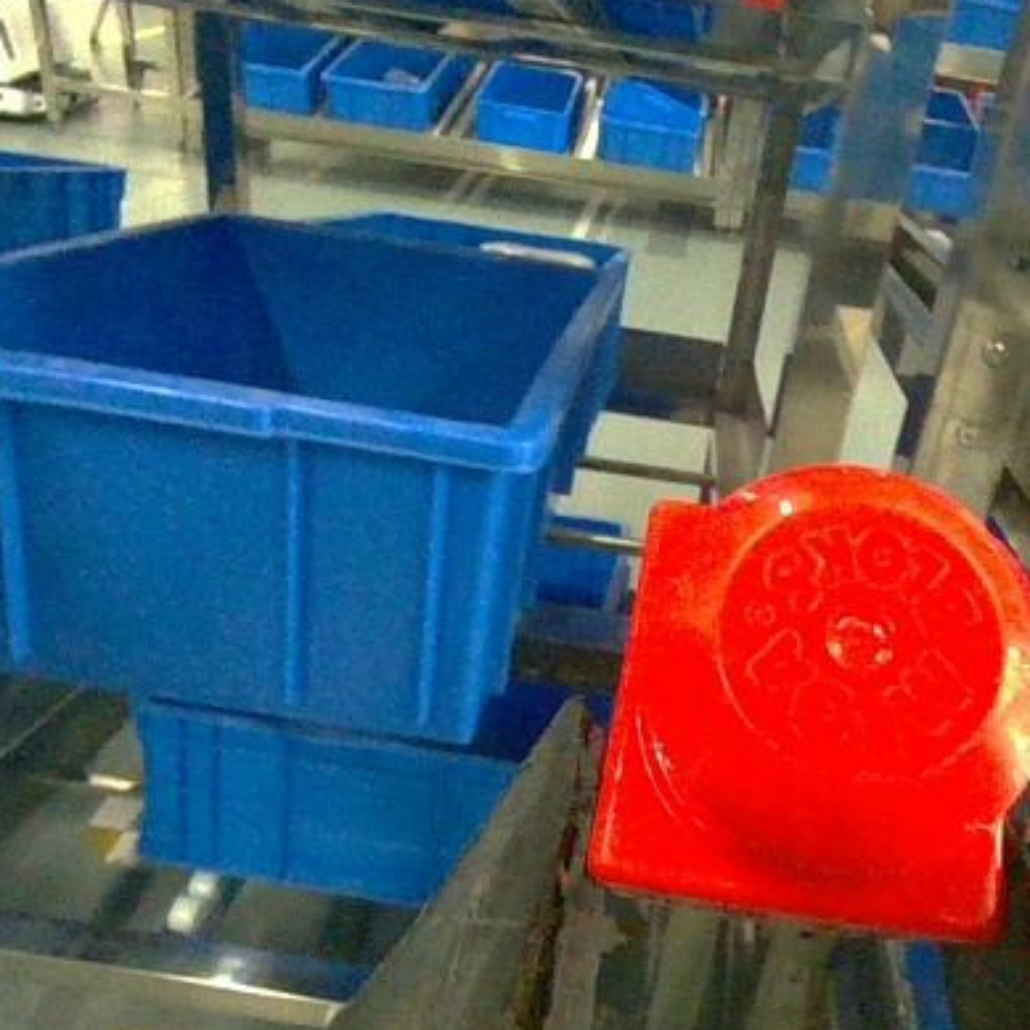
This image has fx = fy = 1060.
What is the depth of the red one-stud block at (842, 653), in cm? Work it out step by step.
Physical span ≈ 3.3 cm
Opposite edges: (795, 915), (876, 472)
Span in pixels = √((876 − 795)² + (915 − 472)²) = 450 px
Distance = focal length × physical span / span in pixels = 1060 × 3.3 / 450 = 7.8 cm
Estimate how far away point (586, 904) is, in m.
0.07
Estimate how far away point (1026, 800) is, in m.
0.08
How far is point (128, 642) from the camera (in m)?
0.51
